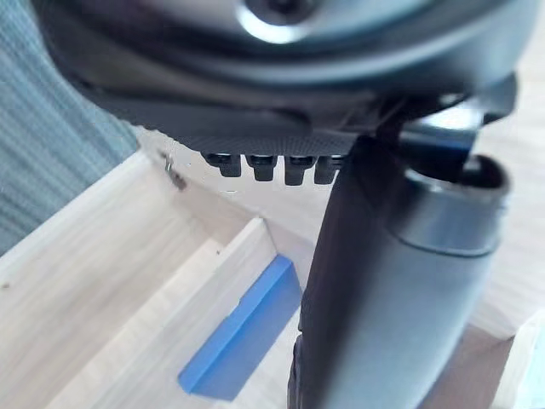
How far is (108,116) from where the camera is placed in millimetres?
596

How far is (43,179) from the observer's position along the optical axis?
0.550 metres

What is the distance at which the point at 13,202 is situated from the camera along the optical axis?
525 mm

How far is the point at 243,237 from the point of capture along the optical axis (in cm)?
42.1

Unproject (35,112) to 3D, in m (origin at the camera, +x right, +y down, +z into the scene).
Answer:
(-0.498, -0.210, 0.500)

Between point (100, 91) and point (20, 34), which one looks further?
point (20, 34)

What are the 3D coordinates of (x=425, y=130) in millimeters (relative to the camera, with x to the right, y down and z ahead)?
(24, -15, 43)

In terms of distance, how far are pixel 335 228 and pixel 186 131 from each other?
1.67 inches

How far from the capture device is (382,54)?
38 millimetres

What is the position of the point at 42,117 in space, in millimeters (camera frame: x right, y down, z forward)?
(-492, -204, 510)

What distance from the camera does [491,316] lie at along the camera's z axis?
260mm

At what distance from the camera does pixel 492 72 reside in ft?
0.131

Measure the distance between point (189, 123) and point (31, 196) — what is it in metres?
0.720

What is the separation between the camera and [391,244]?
4.4cm

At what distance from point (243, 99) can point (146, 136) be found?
0.648 meters

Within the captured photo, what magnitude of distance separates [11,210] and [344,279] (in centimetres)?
75.5

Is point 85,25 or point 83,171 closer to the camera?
point 85,25

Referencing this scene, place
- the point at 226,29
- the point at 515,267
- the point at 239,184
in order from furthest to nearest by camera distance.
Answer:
the point at 239,184 > the point at 515,267 > the point at 226,29

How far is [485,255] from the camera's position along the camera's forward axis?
4.0 centimetres

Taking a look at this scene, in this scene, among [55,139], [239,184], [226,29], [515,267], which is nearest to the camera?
[226,29]

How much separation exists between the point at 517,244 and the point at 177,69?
268mm

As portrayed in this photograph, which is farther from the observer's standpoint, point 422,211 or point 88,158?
point 88,158

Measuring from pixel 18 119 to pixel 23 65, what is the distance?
102 mm
